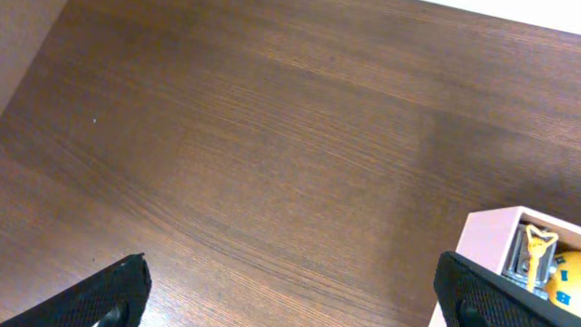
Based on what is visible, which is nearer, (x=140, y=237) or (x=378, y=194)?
(x=378, y=194)

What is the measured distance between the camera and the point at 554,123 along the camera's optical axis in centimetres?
35.2

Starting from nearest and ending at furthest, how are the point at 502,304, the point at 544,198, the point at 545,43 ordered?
the point at 502,304
the point at 544,198
the point at 545,43

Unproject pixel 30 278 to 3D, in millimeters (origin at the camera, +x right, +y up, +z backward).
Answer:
(-359, -158, -419)

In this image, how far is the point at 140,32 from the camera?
484mm

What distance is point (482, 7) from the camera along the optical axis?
391 mm

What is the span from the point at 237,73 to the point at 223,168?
0.141 meters

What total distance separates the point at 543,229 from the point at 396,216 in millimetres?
137

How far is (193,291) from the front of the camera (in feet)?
1.241

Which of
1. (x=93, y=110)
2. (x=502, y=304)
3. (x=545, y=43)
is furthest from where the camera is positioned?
(x=93, y=110)

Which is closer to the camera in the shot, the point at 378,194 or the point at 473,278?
the point at 473,278

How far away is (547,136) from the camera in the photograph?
0.350 meters

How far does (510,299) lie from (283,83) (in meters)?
0.390

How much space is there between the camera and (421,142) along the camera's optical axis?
37.3cm

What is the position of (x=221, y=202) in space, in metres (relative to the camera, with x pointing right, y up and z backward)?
(-0.090, -0.051, -0.398)

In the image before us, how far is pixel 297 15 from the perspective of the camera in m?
0.443

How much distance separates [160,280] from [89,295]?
36.1 centimetres

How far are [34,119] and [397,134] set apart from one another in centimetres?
55.1

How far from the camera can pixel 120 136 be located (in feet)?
1.464

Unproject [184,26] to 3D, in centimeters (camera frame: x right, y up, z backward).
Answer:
(-16.6, 21.4, -47.2)

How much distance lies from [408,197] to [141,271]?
1.075ft

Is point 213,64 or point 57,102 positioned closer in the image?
point 213,64

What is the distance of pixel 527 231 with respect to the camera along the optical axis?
0.861ft
